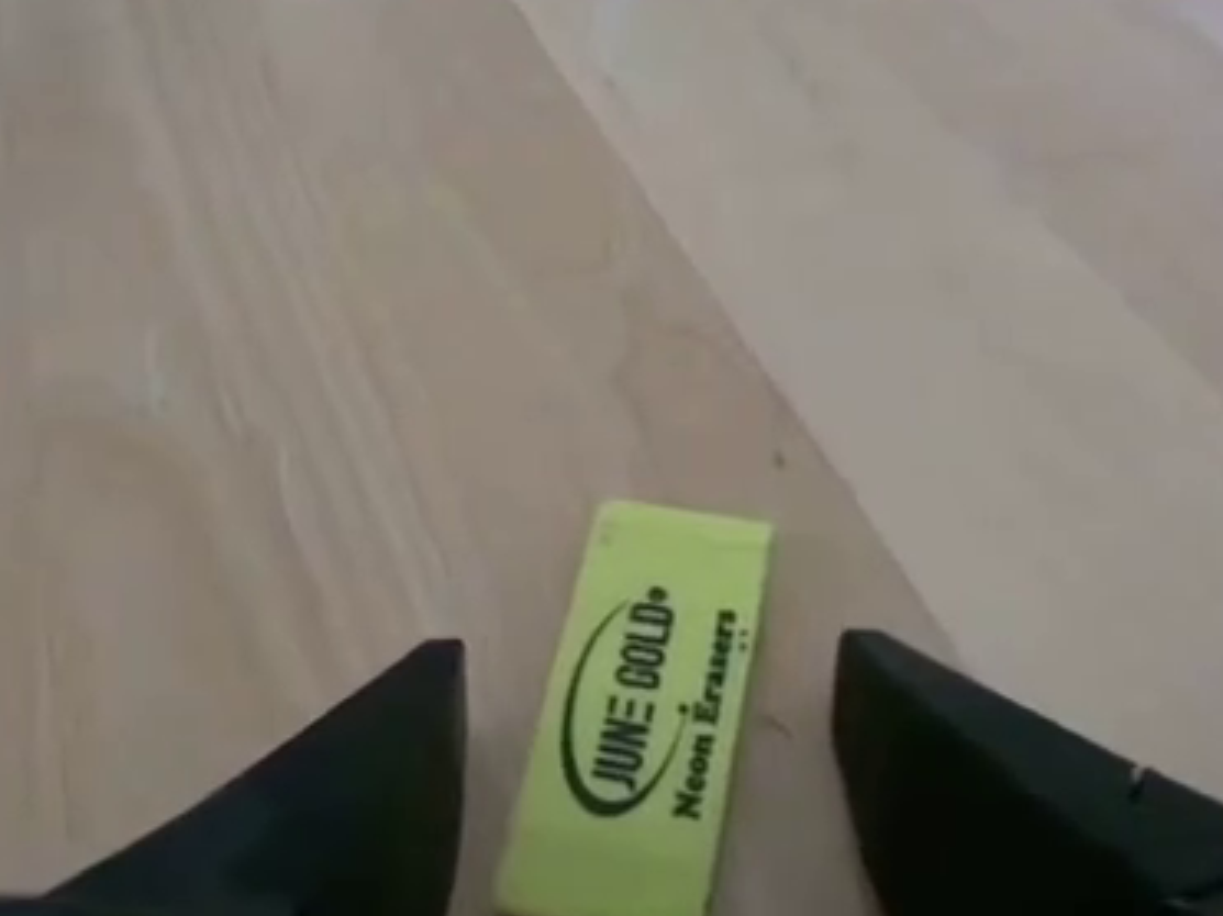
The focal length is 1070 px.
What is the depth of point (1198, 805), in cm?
7.0
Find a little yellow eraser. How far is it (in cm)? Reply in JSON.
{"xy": [618, 825], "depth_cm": 9.3}
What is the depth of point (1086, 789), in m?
0.07
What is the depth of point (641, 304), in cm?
13.3
